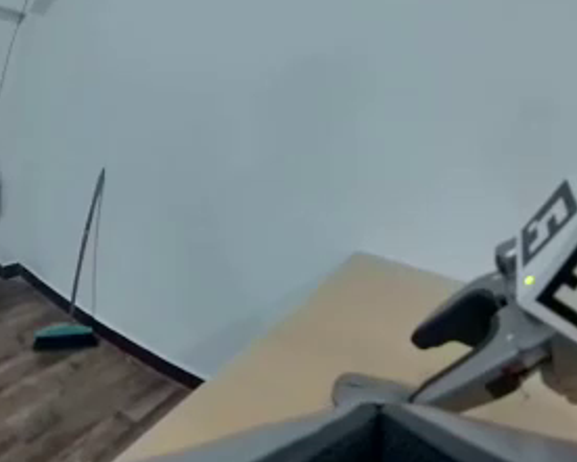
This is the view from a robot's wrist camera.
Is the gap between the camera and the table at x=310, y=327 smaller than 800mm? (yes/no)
Yes
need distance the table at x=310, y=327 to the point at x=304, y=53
733mm
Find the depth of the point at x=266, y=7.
847mm
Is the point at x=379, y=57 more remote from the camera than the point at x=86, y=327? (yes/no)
No
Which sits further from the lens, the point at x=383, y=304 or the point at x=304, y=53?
The point at x=304, y=53
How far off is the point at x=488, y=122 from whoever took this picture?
646mm
